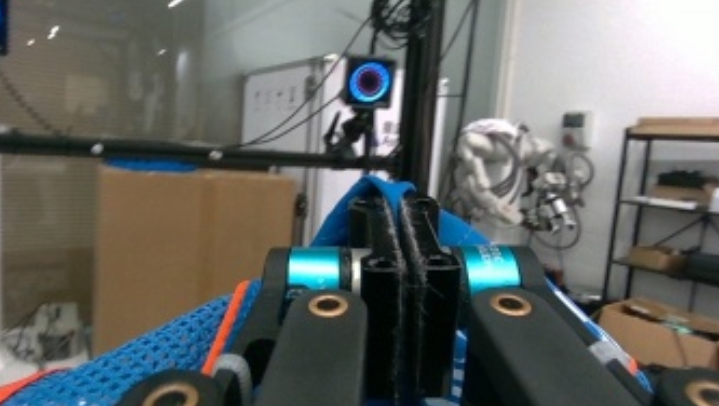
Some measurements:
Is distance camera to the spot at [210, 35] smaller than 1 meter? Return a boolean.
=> false
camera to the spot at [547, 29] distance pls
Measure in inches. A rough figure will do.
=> 146
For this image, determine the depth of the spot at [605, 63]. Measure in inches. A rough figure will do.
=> 132
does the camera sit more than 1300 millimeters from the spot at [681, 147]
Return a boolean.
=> true
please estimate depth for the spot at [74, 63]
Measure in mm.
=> 2157
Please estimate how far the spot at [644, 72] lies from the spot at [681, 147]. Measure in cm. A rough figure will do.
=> 55
